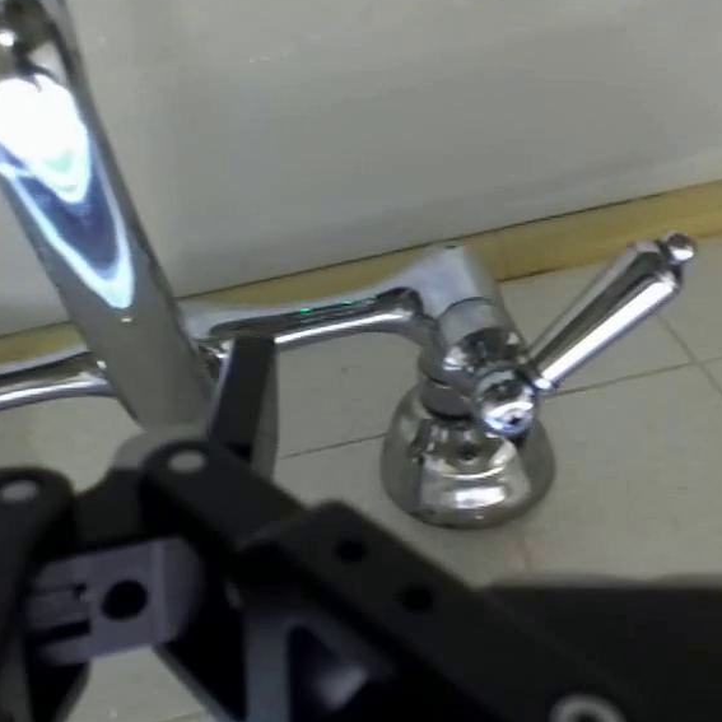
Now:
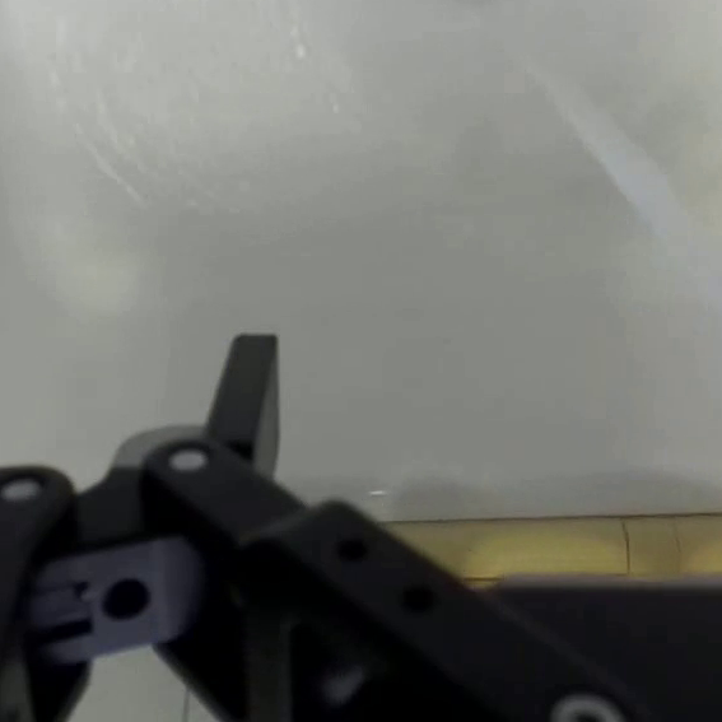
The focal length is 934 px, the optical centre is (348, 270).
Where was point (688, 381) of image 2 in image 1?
[257, 164]
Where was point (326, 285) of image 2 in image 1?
out of view
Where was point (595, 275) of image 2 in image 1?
[181, 82]
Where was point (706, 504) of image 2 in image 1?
[254, 272]
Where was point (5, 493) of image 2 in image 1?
on the gripper
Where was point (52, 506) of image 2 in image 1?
on the gripper
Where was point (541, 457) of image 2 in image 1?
hidden
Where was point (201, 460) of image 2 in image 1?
on the gripper
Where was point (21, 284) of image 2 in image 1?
out of view
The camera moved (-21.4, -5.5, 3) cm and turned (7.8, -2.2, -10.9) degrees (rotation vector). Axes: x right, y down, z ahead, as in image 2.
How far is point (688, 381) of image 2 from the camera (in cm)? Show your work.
In image 1: (257, 164)
Lens distortion: small
Corrected for the turn = (257, 164) rotated by (-7.8, 2.2, 10.9) degrees = (303, 279)
Shift in x = 303 − 688 = -385 px
Pixels from centre = 303 − 348 = -45 px
Depth = (focal length × move right − pixels from centre × move ahead) ÷ shift = (934 × (-21.4) − (-45) × 3) ÷ (-385) = (-19987.6 − (-135)) ÷ (-385) = -19852.6 ÷ (-385) = 51.6 cm
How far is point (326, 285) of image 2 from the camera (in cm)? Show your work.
In image 1: out of view, so can't triangulate
Depth by eye ≈ 55.5 cm
